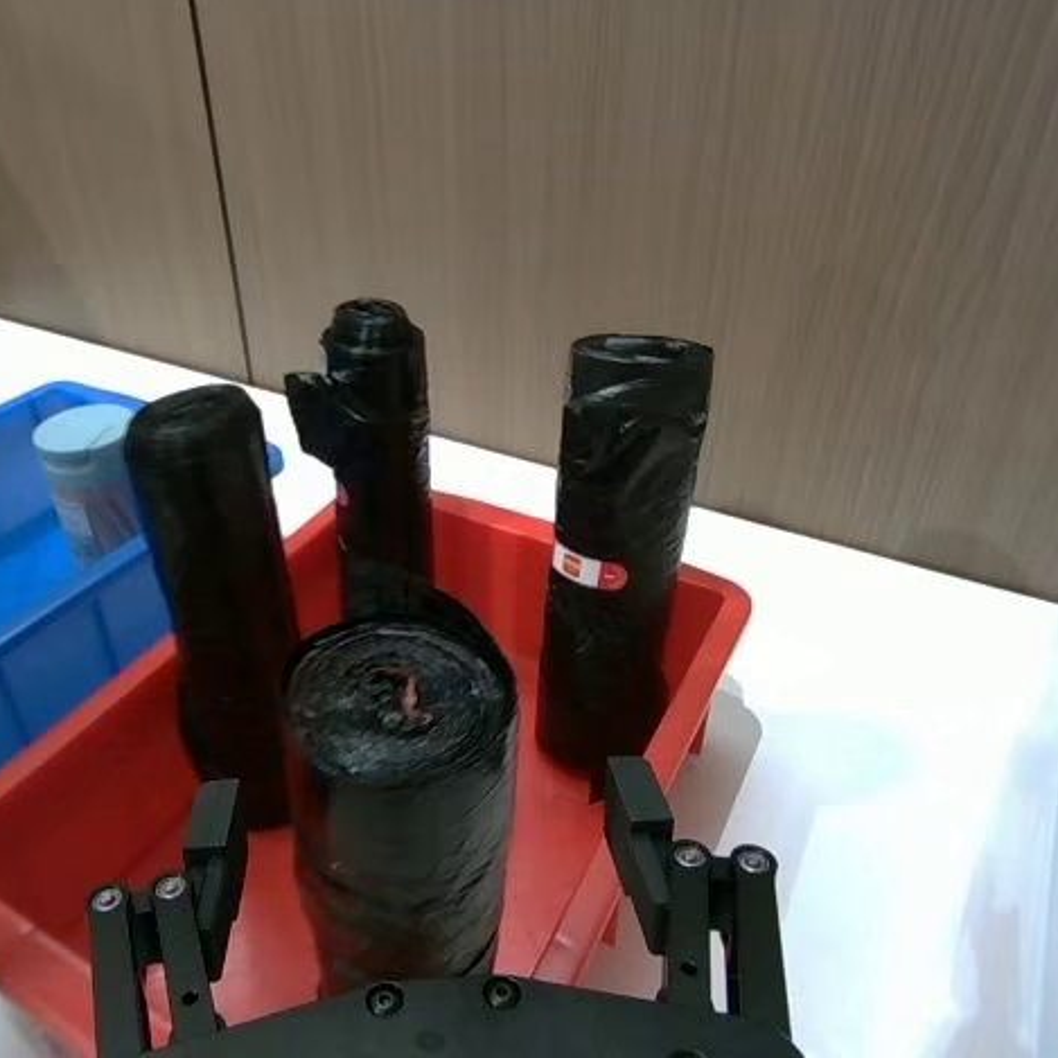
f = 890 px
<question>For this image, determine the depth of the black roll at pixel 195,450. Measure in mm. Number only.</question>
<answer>249</answer>
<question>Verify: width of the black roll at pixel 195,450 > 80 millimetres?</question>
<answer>no</answer>
